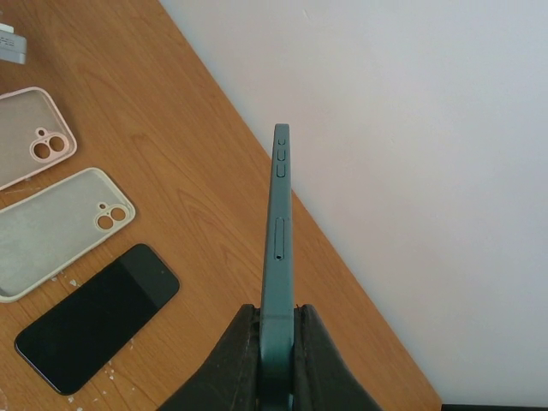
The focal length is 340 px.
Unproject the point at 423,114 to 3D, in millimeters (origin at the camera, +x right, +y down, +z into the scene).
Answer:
(195, -117, 435)

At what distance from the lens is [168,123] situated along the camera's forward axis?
47.8 cm

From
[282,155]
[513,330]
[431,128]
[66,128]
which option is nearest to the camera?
[282,155]

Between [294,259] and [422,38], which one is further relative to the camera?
[294,259]

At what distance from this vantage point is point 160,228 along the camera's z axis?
0.41 metres

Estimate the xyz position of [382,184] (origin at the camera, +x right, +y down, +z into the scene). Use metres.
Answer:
(0.166, -0.030, 0.511)

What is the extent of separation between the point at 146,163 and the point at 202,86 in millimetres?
194

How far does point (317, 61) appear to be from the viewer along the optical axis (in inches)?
18.78

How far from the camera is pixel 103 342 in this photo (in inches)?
12.52

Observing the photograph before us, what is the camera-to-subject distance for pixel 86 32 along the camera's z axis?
0.45 metres

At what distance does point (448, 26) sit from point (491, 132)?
135mm

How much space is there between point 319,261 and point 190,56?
1.347ft

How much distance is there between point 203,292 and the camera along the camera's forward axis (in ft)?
1.35

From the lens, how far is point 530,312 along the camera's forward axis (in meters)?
0.48

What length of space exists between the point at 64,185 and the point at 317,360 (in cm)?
37.3

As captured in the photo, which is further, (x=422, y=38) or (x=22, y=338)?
(x=422, y=38)

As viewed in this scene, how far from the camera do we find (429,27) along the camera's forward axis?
0.39 metres

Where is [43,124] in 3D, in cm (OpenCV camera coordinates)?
(-24.7, -8.5, 35.5)

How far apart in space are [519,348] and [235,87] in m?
0.62

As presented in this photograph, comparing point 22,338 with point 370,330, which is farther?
point 370,330

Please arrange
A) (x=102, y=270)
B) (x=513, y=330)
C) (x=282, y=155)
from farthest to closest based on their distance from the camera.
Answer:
(x=513, y=330) → (x=102, y=270) → (x=282, y=155)

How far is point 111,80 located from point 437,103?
1.400 ft

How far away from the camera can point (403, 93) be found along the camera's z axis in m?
0.44
